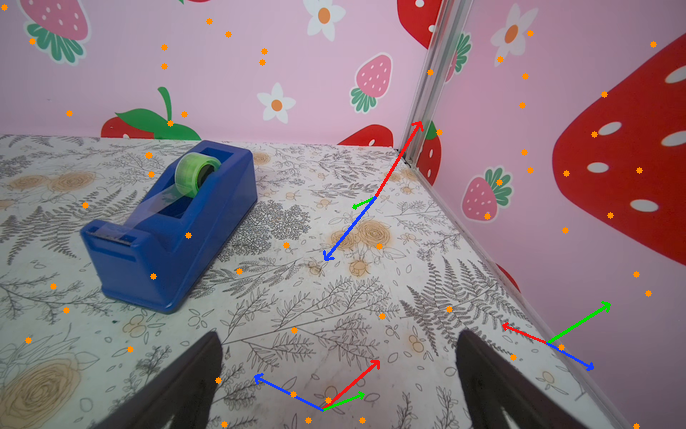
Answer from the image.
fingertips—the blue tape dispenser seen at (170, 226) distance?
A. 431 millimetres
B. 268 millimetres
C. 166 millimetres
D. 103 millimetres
C.
